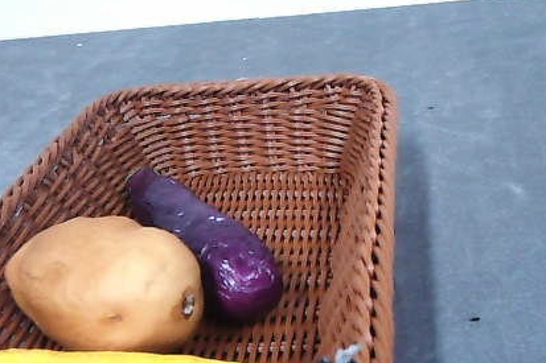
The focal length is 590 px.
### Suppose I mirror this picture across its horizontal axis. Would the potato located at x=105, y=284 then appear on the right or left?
Left

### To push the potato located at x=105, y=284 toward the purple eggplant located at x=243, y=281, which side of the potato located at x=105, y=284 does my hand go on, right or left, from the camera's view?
Left

